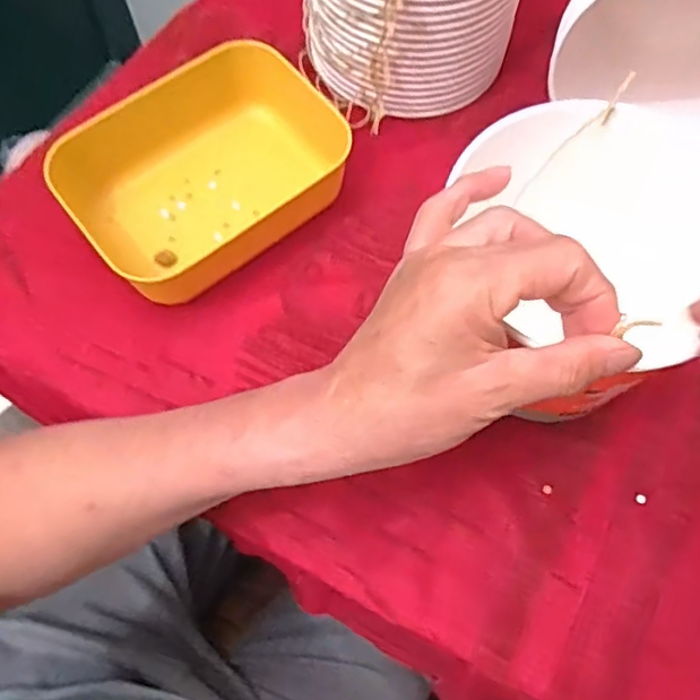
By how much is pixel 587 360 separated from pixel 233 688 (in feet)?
1.447

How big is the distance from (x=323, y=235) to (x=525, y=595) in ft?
0.926

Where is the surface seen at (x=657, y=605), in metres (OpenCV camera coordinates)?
(0.190, 0.158, 0.394)

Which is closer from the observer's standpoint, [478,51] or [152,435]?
[152,435]

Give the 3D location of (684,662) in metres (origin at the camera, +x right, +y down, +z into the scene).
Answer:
(0.200, 0.187, 0.381)

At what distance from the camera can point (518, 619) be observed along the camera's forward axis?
1.274ft

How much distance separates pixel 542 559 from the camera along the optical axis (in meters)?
0.401

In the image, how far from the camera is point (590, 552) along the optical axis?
405mm

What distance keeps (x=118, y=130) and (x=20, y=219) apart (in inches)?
3.81

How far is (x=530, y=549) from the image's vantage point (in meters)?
0.403

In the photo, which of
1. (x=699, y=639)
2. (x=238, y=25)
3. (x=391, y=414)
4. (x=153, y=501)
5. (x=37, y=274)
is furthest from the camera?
(x=238, y=25)

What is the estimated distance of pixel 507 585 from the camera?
396 millimetres

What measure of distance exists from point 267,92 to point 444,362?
31.3 centimetres

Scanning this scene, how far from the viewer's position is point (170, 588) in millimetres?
638

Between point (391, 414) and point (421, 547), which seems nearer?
point (391, 414)

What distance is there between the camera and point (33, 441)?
33.8 cm

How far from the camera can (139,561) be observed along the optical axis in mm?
636

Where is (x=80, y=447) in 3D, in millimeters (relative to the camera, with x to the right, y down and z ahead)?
(-138, 50, 328)

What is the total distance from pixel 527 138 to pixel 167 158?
0.278 metres

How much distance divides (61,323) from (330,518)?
0.233 meters

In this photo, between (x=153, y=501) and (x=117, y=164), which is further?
(x=117, y=164)

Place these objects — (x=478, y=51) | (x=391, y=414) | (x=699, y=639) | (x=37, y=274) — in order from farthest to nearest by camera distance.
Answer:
(x=478, y=51) > (x=37, y=274) > (x=699, y=639) > (x=391, y=414)

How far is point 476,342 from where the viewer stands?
27.0cm
